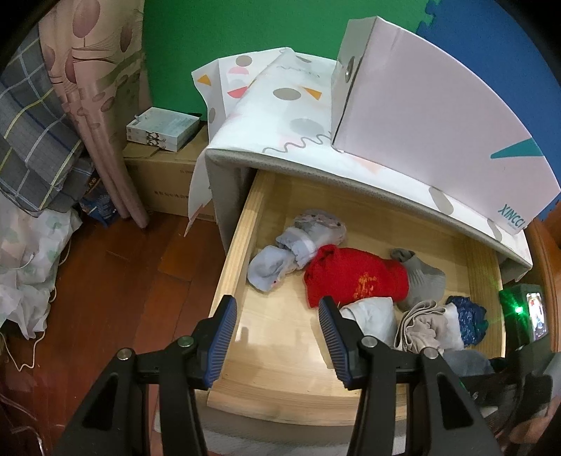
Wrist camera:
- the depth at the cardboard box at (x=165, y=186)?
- Around 19.8 in.
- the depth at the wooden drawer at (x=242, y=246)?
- Around 7.2 in.
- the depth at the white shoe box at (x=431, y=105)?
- Around 3.8 in.
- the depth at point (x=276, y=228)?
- Around 11.0 in.
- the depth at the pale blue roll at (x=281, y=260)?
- Around 8.8 in.
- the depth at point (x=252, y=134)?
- Around 6.1 in.
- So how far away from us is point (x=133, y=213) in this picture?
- Around 19.6 in.
